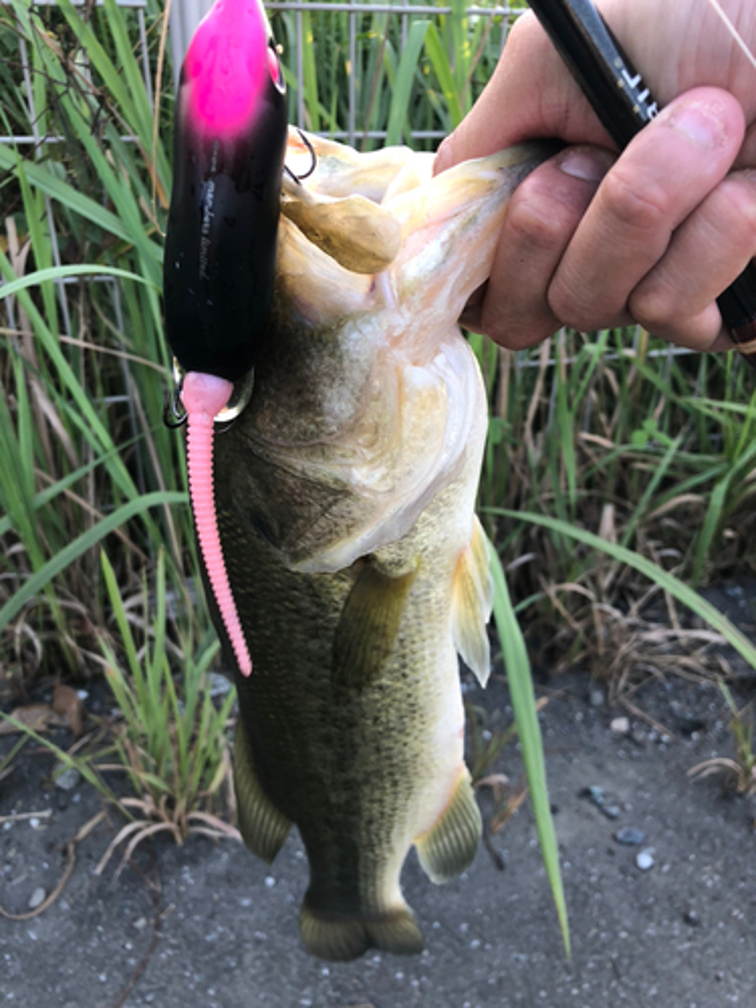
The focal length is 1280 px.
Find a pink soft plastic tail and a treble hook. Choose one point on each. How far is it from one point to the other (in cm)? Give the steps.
Pink soft plastic tail: pixel (202, 496), depth: about 32.9 cm
Treble hook: pixel (220, 418), depth: about 36.0 cm
Difference across the image: about 2.2 cm
Depth difference = 36.0 - 32.9 = 3.1 cm
Total distance = sqrt(difference across the image^2 + depth difference^2) = sqrt(2.2^2 + 3.1^2) = 3.8 cm
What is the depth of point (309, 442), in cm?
40.7
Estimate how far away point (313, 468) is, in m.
0.413
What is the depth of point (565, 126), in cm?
39.1
